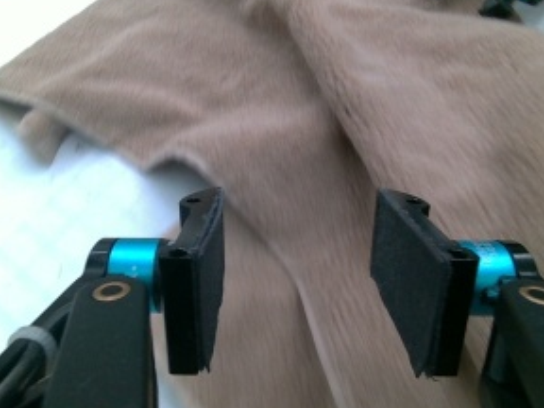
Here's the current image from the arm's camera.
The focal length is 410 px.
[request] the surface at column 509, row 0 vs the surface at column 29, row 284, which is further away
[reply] the surface at column 509, row 0
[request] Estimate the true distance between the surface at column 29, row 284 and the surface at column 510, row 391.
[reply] 21.9 cm
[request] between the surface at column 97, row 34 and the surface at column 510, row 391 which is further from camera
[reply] the surface at column 97, row 34
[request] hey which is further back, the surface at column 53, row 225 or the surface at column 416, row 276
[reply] the surface at column 53, row 225
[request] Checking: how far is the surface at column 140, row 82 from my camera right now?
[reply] 27.4 cm
